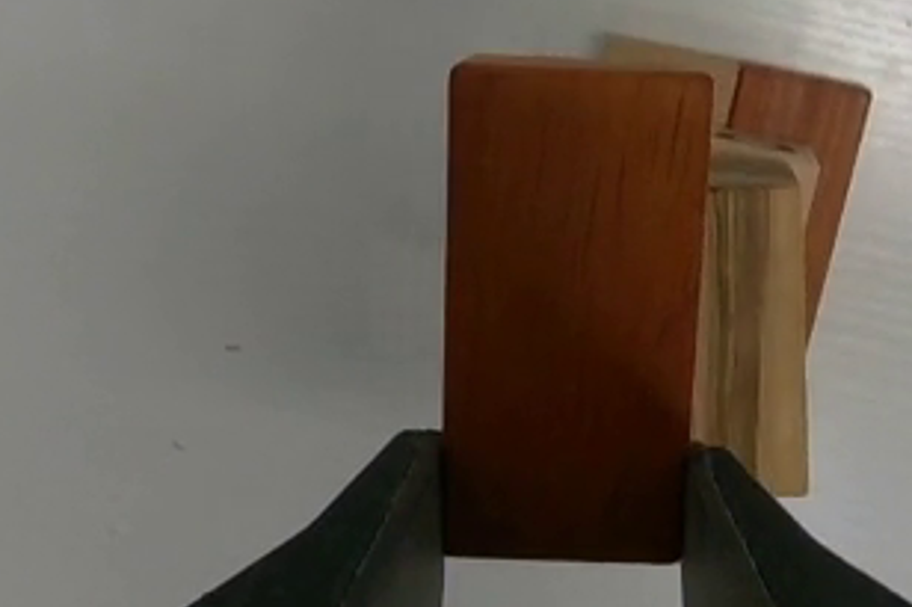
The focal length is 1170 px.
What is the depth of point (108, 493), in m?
0.32
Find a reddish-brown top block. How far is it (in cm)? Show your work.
Pixel: (578, 164)
Endpoints: (570, 557), (581, 63)
Apparent size = √((581 − 570)² + (557 − 63)²) = 494 px
Real size ≈ 5.9 cm
Depth = focal length × real size / apparent size = 1170 × 5.9 / 494 = 14.0 cm
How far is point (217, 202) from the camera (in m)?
0.29
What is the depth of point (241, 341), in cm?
30.4
